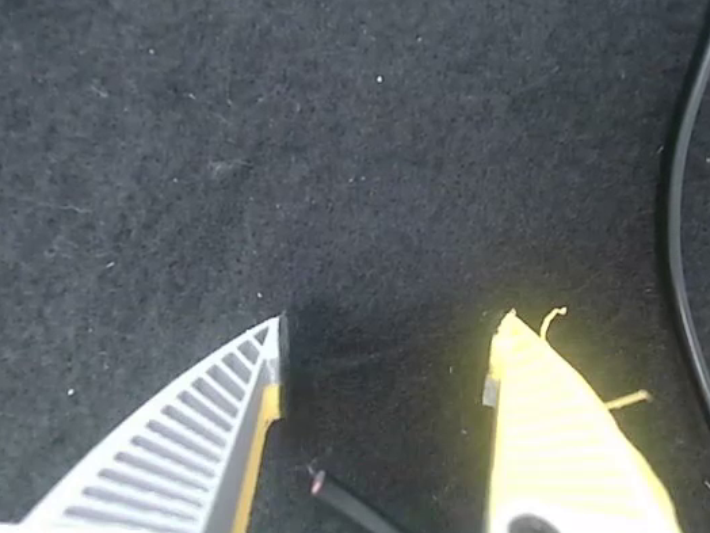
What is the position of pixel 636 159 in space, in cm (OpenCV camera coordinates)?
(6.0, -2.3, 13.3)

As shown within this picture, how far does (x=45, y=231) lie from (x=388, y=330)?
0.233 feet

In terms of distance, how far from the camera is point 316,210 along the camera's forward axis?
126mm

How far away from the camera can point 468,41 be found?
127 mm

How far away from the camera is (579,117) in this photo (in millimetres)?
131

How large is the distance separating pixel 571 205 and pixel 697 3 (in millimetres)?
51

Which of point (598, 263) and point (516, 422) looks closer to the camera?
point (516, 422)

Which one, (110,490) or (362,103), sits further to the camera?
(362,103)

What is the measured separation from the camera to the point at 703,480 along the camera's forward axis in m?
0.140

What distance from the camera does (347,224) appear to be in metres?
0.127

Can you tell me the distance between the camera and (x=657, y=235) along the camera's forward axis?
134 mm

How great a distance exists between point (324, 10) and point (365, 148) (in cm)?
2.9

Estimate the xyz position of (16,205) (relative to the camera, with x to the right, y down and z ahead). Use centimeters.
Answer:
(-6.6, -1.2, 12.0)

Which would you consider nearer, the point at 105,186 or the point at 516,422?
the point at 516,422

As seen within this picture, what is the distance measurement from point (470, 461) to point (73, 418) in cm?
8.2

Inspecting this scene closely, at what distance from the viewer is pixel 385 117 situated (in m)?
0.126

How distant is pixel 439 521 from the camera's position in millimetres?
134

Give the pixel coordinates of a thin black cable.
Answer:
[676,205]
